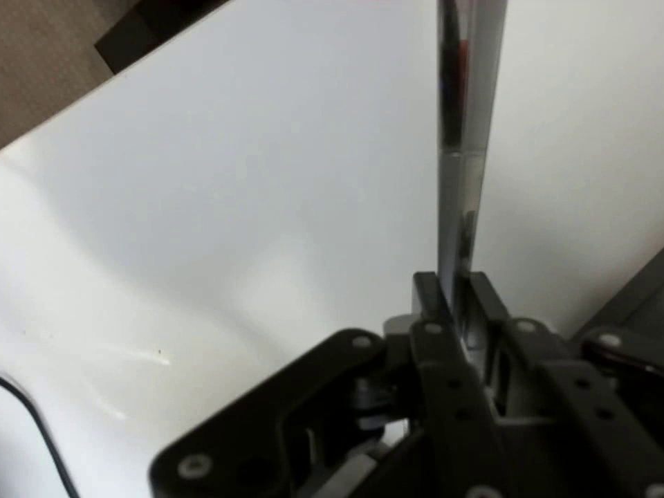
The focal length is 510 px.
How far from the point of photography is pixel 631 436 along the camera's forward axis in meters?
0.08

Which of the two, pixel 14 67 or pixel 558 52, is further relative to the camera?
pixel 14 67

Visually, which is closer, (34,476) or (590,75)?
(590,75)

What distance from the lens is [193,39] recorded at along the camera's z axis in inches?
14.11

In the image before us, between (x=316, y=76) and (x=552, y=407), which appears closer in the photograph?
(x=552, y=407)

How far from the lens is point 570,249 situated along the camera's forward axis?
0.35 metres

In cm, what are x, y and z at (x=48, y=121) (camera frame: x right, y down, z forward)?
(-21.7, -9.8, 40.4)

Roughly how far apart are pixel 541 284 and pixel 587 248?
0.134ft

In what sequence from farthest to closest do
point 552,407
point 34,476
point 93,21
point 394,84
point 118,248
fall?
point 93,21 > point 34,476 > point 118,248 > point 394,84 > point 552,407

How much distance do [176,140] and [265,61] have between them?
0.303 ft

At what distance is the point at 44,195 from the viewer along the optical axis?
1.403 ft

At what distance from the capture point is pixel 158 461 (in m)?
0.09

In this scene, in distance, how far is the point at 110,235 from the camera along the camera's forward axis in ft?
1.41

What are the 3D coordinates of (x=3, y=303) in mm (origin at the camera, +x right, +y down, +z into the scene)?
(-298, 50, 479)

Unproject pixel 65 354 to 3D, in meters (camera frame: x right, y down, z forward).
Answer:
(-0.247, 0.098, 0.488)

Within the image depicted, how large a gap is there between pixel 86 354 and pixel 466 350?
422mm

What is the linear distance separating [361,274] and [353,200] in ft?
0.20

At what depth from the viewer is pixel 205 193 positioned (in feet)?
1.31

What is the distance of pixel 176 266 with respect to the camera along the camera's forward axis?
1.408 ft

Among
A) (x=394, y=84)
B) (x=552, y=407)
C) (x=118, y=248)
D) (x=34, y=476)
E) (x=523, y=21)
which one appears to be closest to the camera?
(x=552, y=407)

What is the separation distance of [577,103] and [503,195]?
74 mm

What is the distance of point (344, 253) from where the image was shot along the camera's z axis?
1.294 ft

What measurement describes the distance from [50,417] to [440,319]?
1.702ft
